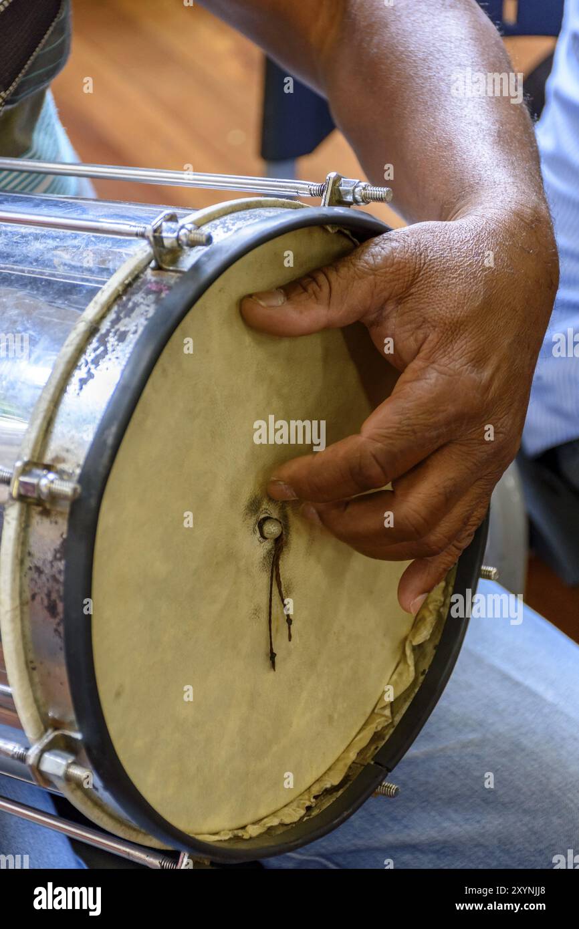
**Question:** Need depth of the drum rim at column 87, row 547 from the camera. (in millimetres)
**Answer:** 499 mm from the camera.

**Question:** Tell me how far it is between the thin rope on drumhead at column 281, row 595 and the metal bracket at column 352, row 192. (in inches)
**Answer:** About 7.0 in apart.

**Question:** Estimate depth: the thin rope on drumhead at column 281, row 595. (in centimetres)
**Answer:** The depth is 61.5 cm.

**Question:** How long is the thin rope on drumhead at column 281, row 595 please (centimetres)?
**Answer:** Probably 5.8 cm.

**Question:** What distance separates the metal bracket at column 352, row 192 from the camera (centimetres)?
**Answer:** 61.4 cm.

